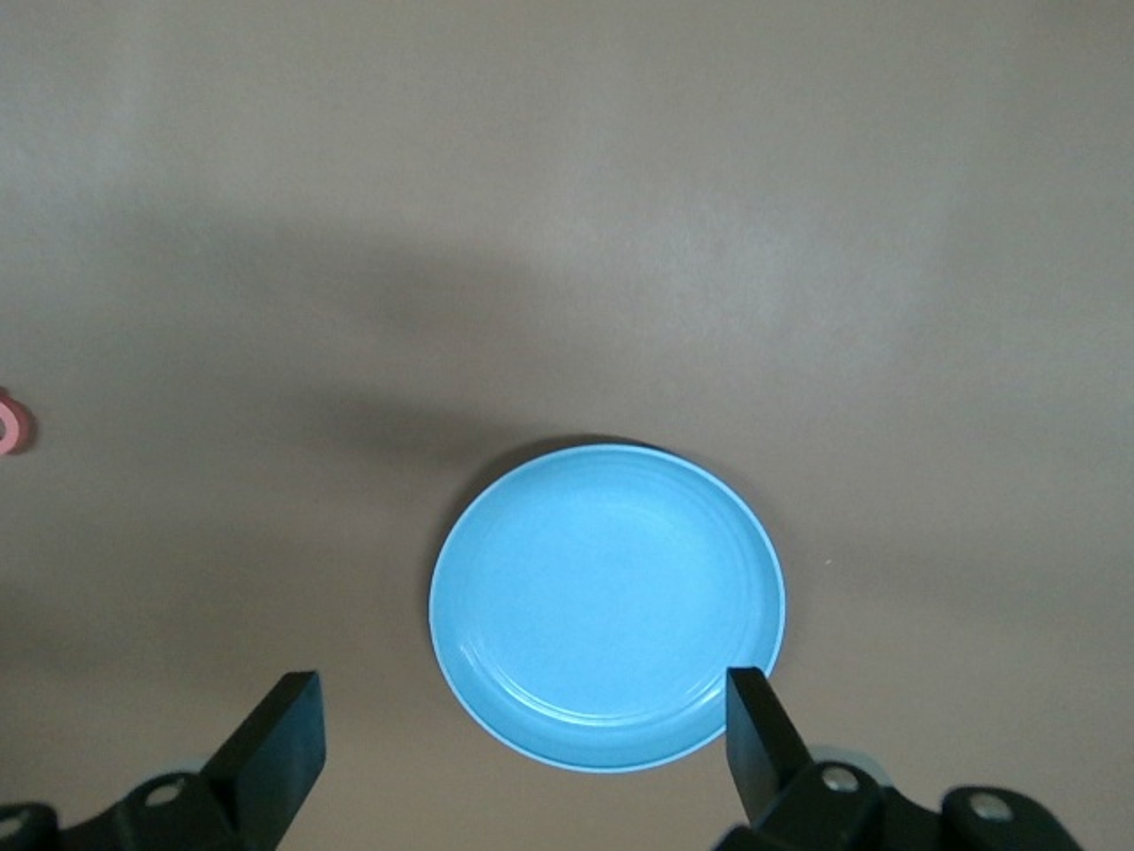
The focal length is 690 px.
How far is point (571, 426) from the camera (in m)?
0.38
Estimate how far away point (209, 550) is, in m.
0.40
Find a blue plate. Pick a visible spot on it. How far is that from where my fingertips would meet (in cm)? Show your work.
Where the fingertips would meet: at (525, 678), depth ≈ 16.4 cm
Blue plate: at (608, 577), depth ≈ 39.8 cm
Ahead = object depth - fingertip depth = 39.8 - 16.4 = 23.4 cm
Right of the fingertips ≈ 3.3 cm
Down from the fingertips ≈ 2.6 cm
Distance = √(ahead² + right² + down²) = √(23.4² + 3.3² + 2.6²) = 23.8 cm
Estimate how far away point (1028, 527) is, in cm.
39.6
